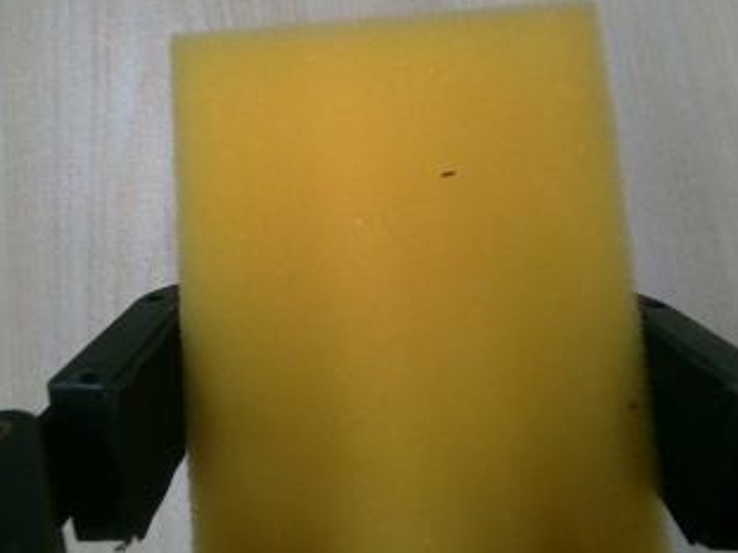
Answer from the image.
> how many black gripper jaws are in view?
two, one on each side
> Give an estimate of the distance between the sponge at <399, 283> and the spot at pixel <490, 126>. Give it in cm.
2.5cm
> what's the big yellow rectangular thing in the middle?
a sponge or foam block
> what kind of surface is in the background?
pale wood-grain surface
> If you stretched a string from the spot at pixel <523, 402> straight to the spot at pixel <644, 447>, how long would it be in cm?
2.0cm
